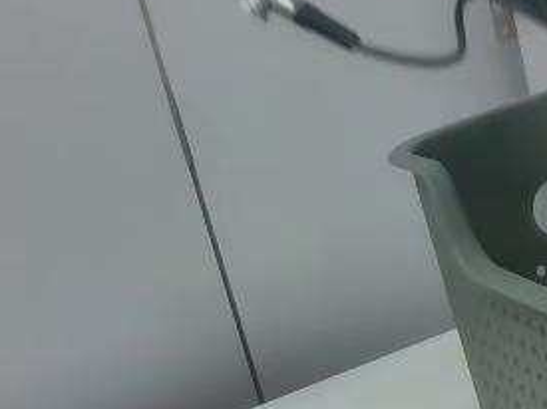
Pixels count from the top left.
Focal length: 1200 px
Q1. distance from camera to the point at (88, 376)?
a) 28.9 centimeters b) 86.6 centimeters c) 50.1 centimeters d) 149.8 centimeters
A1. b

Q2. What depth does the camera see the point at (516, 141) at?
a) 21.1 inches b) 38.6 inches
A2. a

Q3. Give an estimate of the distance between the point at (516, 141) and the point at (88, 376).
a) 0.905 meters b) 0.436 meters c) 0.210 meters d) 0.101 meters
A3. b

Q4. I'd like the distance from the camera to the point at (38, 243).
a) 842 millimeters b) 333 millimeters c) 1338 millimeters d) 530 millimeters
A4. a

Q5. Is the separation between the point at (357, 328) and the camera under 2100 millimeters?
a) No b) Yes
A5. b

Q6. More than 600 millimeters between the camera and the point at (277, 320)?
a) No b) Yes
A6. b

